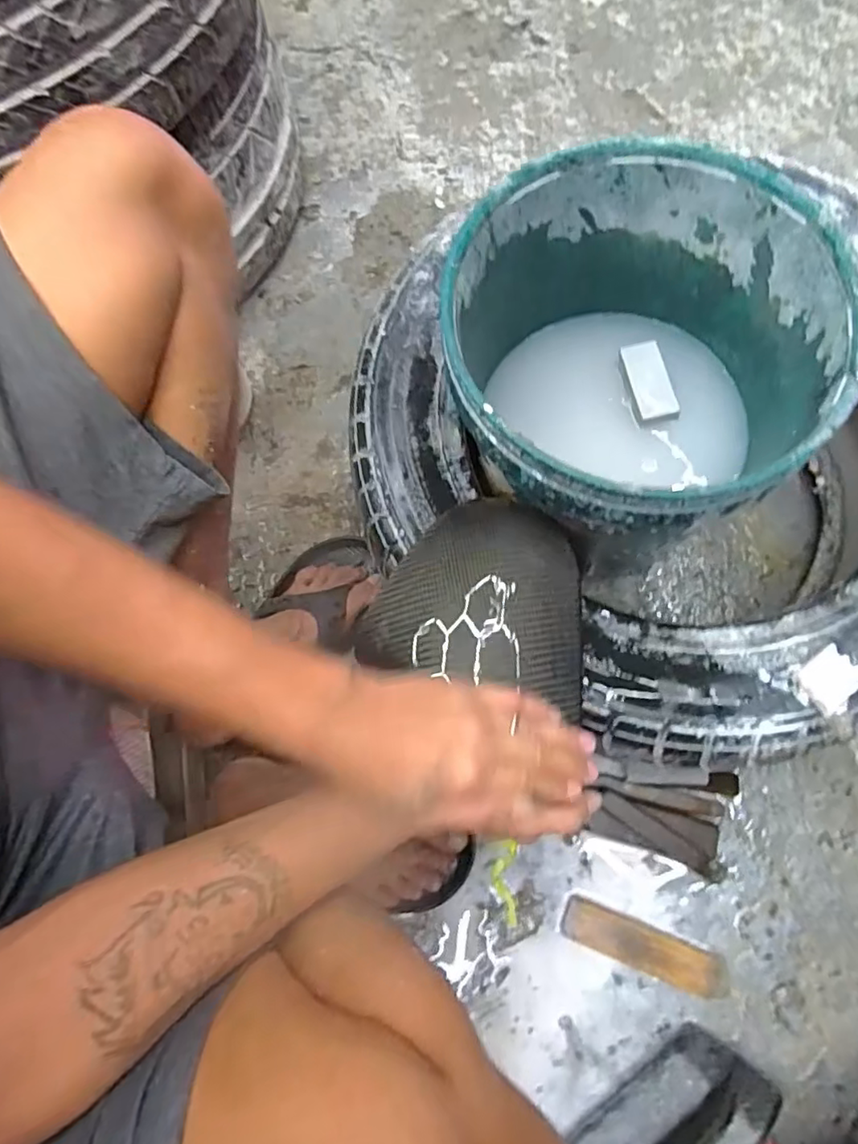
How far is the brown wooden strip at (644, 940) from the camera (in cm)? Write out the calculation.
Opposite edges: (562, 912), (727, 985)
Real size ~ 17.8 cm
Size in pixels = sqrt((727 - 562)**2 + (985 - 912)**2) = 180 px
Focal length ~ 590 px
Distance = focal length * real size / size in pixels = 590 * 17.8 / 180 = 58.3 cm
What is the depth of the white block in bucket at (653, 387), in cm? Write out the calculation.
Opposite edges: (637, 342), (660, 422)
Real size ~ 8.4 cm
Size in pixels = sqrt((660 - 637)**2 + (422 - 342)**2) = 83 px
Distance = focal length * real size / size in pixels = 590 * 8.4 / 83 = 59.7 cm
